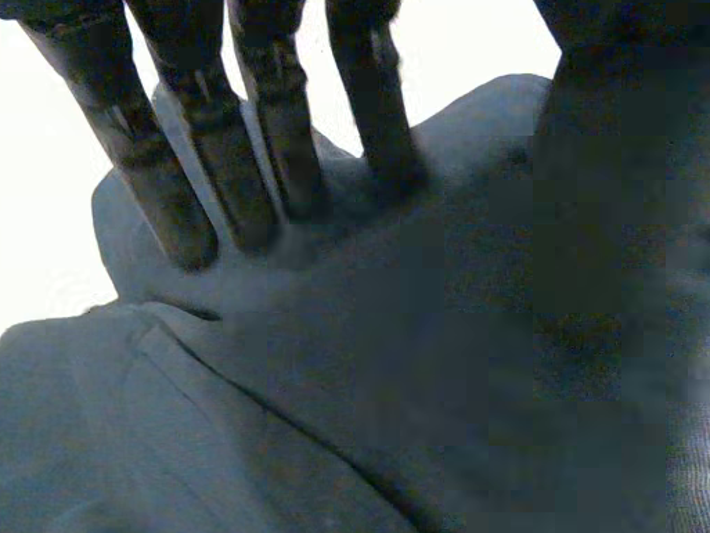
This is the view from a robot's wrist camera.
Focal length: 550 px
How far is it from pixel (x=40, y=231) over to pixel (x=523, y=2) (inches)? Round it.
They're about 19 inches apart.
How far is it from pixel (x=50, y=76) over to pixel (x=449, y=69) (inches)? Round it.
They're about 13 inches apart.
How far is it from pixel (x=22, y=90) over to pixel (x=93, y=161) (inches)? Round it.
They're about 3 inches apart.
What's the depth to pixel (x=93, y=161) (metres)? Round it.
0.48 metres, roughly.
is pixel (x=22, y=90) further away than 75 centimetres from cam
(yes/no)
no
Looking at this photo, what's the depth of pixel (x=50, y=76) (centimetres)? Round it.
About 46 centimetres.
